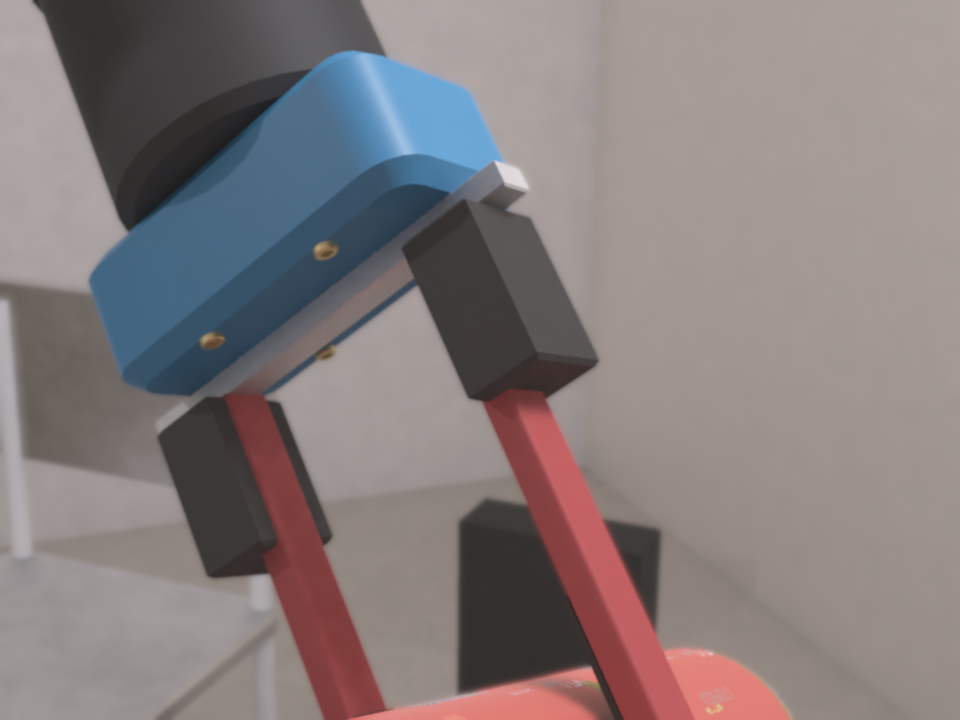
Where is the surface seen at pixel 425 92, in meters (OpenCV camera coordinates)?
(-0.011, -0.053, 0.287)

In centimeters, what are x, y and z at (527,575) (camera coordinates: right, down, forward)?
(5.1, 23.3, 156.7)

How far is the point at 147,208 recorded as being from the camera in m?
0.30

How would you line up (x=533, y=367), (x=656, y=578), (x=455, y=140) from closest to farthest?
(x=533, y=367), (x=455, y=140), (x=656, y=578)

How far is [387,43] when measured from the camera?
10.268ft

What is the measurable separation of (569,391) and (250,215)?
3270mm

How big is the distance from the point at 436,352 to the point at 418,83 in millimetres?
3091

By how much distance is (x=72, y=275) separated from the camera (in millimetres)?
3012

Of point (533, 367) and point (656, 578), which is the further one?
point (656, 578)

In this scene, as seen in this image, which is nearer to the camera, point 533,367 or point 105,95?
point 533,367

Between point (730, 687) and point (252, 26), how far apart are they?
165mm

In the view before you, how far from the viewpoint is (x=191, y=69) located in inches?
11.24

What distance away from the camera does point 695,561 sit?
3.08 metres

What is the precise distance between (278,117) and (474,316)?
5.6 centimetres

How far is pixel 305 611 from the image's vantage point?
29.2 cm

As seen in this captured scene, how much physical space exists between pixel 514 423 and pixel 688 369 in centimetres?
284.8

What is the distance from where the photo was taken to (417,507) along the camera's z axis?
10.981 ft

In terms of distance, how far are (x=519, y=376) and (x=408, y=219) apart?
0.04 metres

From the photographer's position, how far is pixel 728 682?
0.977ft

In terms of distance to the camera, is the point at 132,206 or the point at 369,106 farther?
the point at 132,206

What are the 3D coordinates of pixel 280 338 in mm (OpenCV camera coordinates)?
(-42, -4, 303)

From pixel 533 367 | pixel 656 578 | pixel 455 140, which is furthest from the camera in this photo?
pixel 656 578

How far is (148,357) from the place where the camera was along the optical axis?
29.9 centimetres
